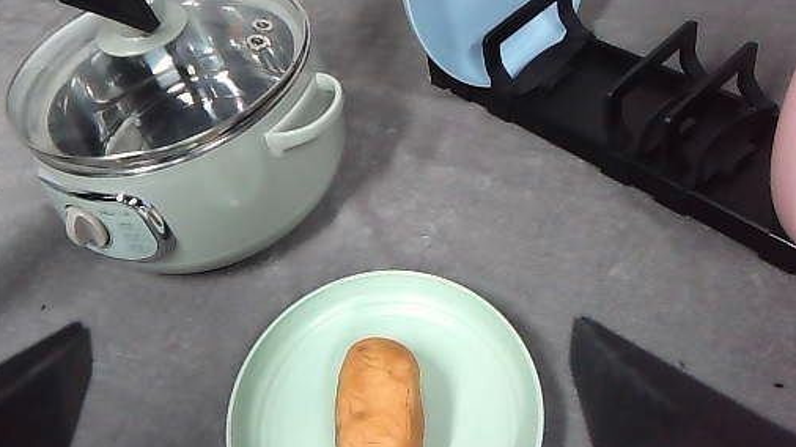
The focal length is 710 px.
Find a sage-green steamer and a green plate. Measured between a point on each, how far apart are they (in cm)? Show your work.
Sage-green steamer: pixel (224, 206), depth ≈ 51.2 cm
Green plate: pixel (287, 425), depth ≈ 47.1 cm
Offset across the image ≈ 15.0 cm
Depth offset = 51.2 - 47.1 = 4.1 cm
Distance = √(offset across the image² + depth offset²) = √(15.0² + 4.1²) = 15.6 cm
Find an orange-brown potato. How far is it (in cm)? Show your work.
Position in the image: (378, 413)
Edge pixels: (335, 411), (422, 411)
Size in pixels = 422 - 335 = 87 px
Physical size ≈ 5.1 cm
Depth = focal length · physical size / size in pixels = 710 · 5.1 / 87 = 41.6 cm
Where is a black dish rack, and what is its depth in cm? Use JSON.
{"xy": [664, 129], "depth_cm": 51.4}
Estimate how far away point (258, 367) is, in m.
0.49
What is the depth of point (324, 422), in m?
0.47
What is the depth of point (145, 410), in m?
0.51
